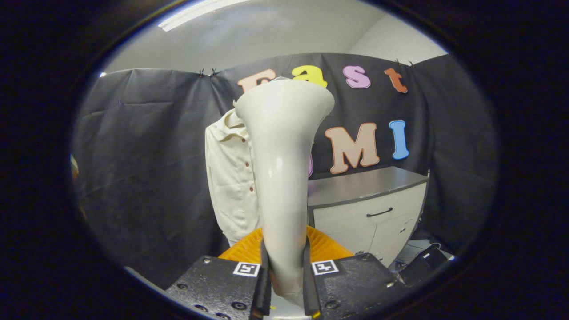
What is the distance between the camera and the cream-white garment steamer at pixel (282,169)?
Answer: Approx. 8.8 centimetres
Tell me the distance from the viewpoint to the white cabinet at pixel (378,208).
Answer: Approx. 43.9 centimetres
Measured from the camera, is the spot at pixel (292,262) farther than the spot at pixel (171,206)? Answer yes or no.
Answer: No
